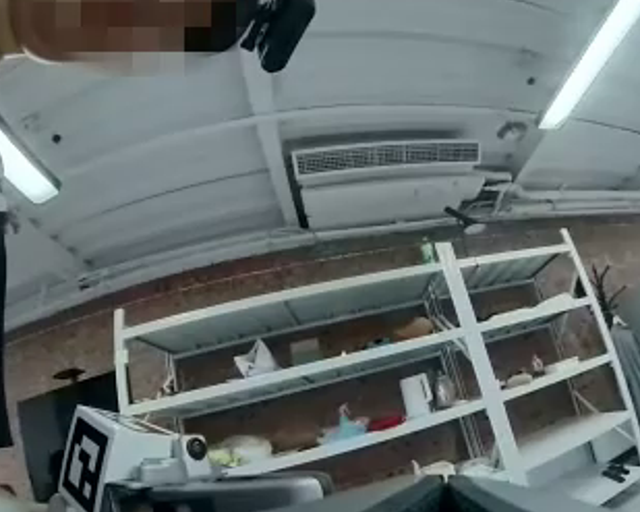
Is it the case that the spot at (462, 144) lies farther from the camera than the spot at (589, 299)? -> yes
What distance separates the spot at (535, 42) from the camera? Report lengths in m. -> From the lens, the spot at (535, 42) is about 1.49 m away.
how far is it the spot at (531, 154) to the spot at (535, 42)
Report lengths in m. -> The spot at (531, 154) and the spot at (535, 42) sit about 0.88 m from each other.
